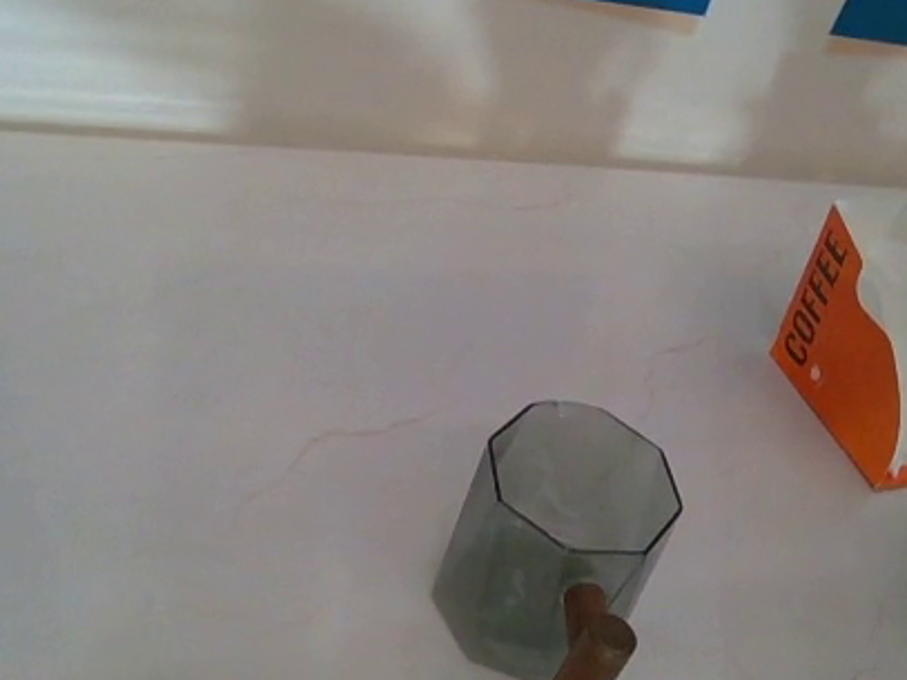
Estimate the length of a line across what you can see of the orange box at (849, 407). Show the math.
Actual span ≈ 14.6 cm
Endpoints: (805, 269), (876, 490)
Span in pixels = √((876 - 805)² + (490 - 269)²) = 232 px
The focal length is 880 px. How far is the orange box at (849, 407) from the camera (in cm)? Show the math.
Depth = focal length · actual span / span in pixels = 880 · 14.6 / 232 = 55.4 cm
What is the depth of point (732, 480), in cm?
52.0
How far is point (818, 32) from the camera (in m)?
0.731
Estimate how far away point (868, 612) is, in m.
0.474
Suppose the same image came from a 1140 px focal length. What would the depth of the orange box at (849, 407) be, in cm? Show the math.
Depth = focal length · actual span / span in pixels = 1140 · 14.6 / 232 = 71.7 cm
